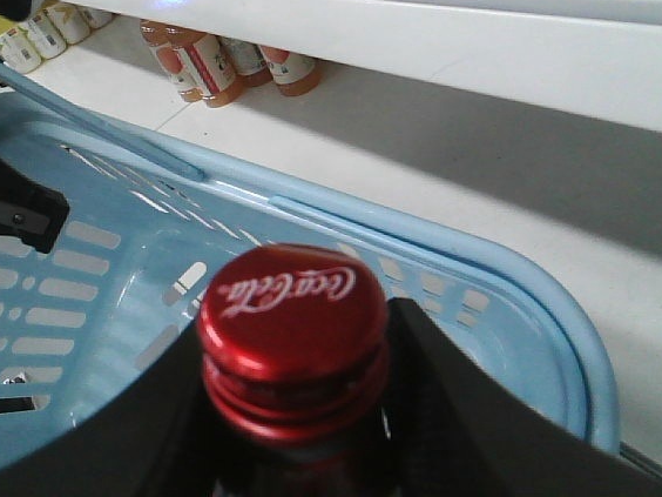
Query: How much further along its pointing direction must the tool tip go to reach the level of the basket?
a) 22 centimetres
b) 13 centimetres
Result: a
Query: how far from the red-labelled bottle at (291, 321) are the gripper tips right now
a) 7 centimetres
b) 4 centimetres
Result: b
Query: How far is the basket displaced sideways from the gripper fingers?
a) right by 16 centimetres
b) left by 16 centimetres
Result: b
